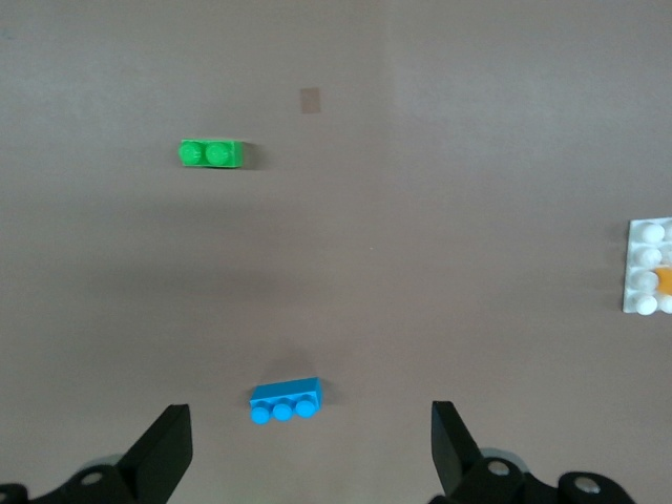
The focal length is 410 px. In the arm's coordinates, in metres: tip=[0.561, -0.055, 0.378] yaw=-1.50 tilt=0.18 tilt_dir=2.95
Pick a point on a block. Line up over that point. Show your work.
Block: at (276, 401)
Where the gripper would land: (344, 227)
Offset right in the picture ≈ -0.097 m
Offset up in the picture ≈ -0.233 m
Picture right, in the arm's axes = (cos(yaw), sin(yaw)) = (cos(-1.50), sin(-1.50)) = (0.071, -0.997)
Picture up, in the arm's axes = (-sin(yaw), cos(yaw)) = (0.997, 0.071)
Move = offset right × picture right + offset up × picture up = -0.097 × (0.071, -0.997) + (-0.233) × (0.997, 0.071) = (-0.239, 0.080) m
Goal = tip + move = (0.561, -0.055) + (-0.239, 0.080) = (0.322, 0.025) m
Distance to move = √((-0.239)² + 0.080²) = 0.252 m
Already lined up (within 0.02 m)? 0.252 ≥ 0.02, so no
